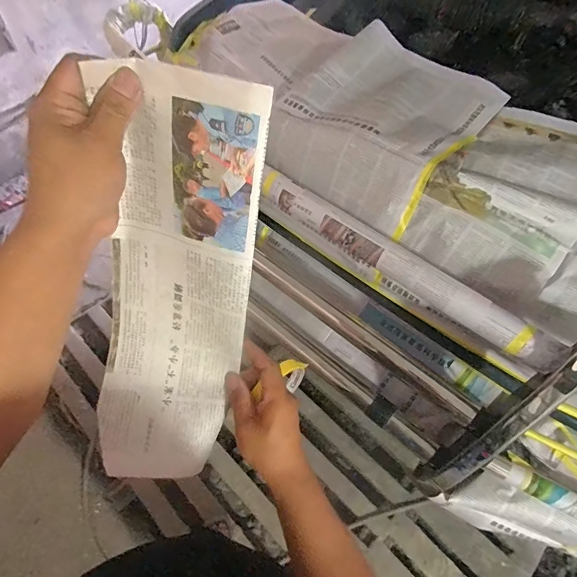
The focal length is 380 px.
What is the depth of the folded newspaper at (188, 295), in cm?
34.2
